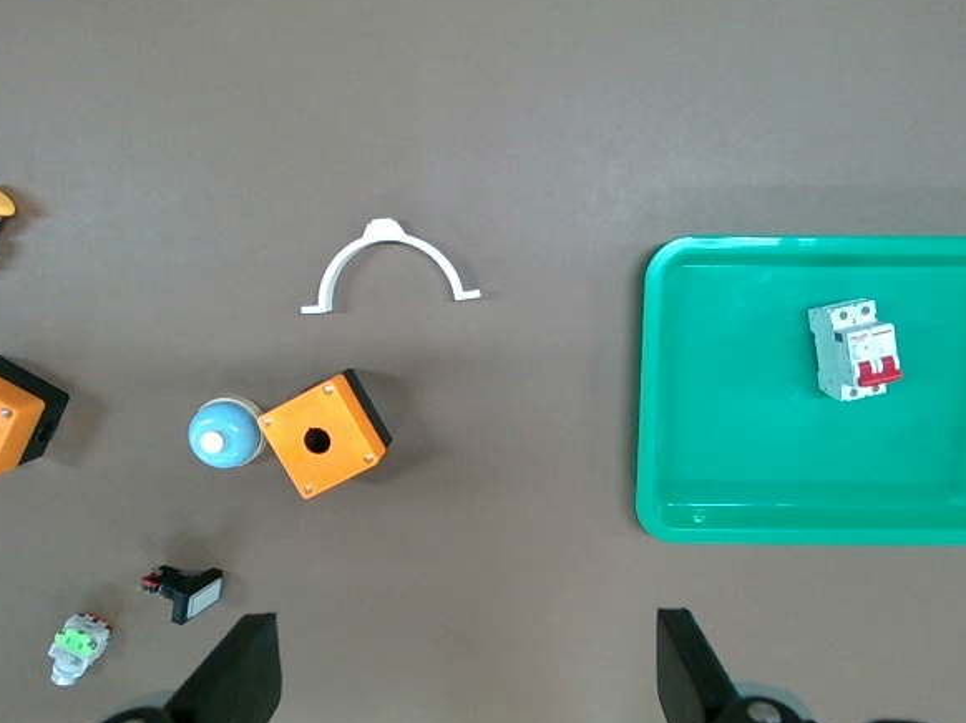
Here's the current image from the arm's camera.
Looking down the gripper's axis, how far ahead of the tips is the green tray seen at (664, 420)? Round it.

0.41m

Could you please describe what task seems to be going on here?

It looks like a pick-and-place or sorting task, perhaps moving small parts into a container, though the exact goal isn't certain.

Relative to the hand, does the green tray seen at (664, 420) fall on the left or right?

right

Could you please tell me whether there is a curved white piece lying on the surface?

Yes, a white arch-shaped piece is lying on the grey surface.

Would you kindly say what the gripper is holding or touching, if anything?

The gripper does not appear to be holding or touching anything, as its black fingers are apart with nothing between them.

